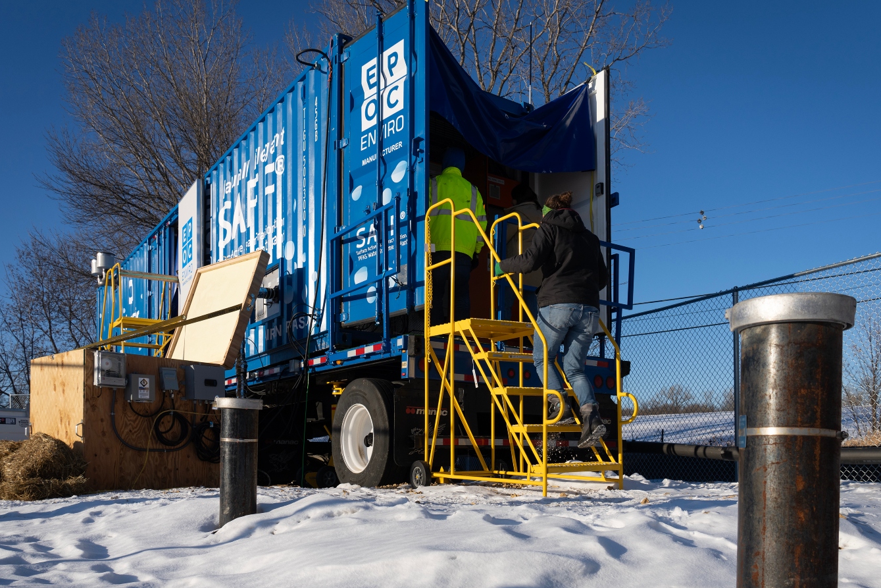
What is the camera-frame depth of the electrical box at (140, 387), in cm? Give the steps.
Opposite edges: (125, 388), (155, 387)
Actual size parallel to the image plane ≈ 29.6 cm
Apparent size = √((155 - 125)² + (388 - 387)²) = 30 px
Focal length ≈ 740 px
Distance from the camera = focal length × actual size / apparent size = 740 × 29.6 / 30 = 730.1 cm
